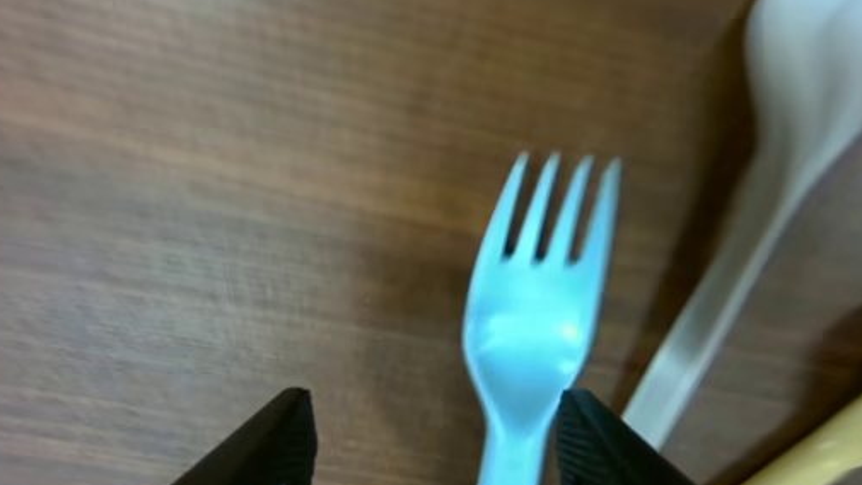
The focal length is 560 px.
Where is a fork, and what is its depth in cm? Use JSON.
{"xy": [533, 296], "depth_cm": 10.5}
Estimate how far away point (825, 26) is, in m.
0.088
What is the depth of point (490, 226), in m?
0.104
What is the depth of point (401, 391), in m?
0.120
